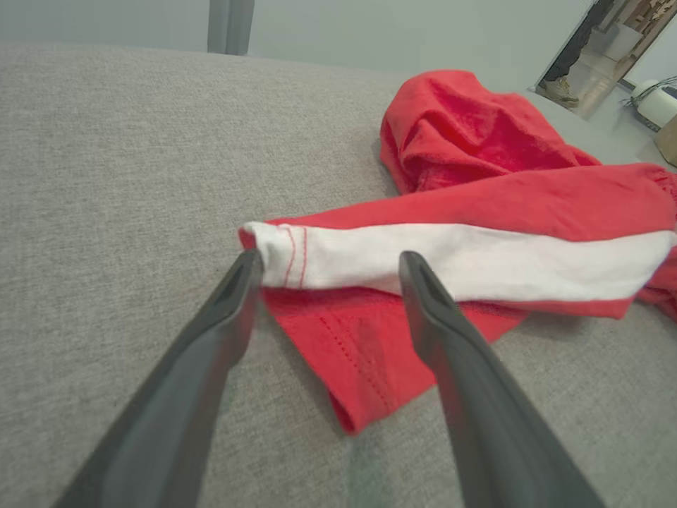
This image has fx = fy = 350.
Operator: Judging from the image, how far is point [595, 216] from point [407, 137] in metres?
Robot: 0.108 metres
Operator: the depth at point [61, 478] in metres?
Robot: 0.082 metres
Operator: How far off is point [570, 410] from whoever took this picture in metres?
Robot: 0.152 metres
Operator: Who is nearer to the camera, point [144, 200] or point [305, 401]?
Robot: point [305, 401]
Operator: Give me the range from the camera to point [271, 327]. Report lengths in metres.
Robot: 0.126 metres
